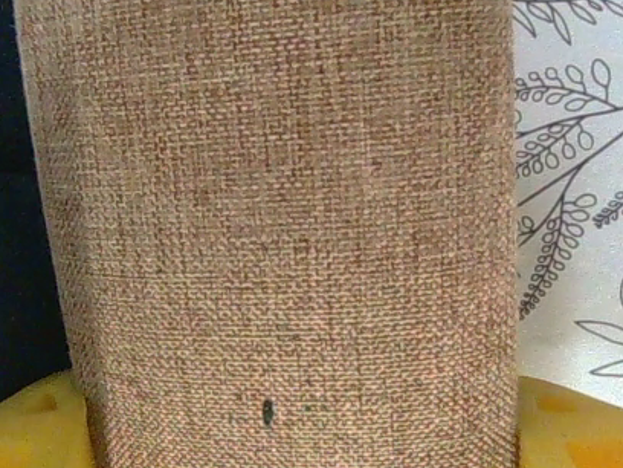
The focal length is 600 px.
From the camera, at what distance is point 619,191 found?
0.343ft

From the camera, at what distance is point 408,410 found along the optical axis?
0.235 ft

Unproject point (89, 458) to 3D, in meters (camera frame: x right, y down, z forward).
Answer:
(-0.029, 0.029, 0.079)

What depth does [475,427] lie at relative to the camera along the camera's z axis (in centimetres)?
7.2

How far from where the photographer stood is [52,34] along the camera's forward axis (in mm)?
67

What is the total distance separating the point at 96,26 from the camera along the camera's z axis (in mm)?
66

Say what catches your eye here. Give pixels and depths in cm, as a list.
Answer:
- brown burlap pouch (260, 121): 6.6 cm

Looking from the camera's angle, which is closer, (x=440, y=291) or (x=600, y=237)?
(x=440, y=291)

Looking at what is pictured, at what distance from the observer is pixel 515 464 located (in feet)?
0.25

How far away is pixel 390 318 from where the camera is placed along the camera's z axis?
2.73 inches

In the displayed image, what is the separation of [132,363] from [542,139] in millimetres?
79

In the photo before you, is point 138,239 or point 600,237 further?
point 600,237

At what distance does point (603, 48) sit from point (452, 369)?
66 millimetres

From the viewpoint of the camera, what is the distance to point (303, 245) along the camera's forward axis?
0.07 meters

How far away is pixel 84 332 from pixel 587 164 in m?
0.09

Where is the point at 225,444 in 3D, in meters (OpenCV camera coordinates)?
(-0.011, 0.025, 0.075)

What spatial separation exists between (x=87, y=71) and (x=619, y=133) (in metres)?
0.09
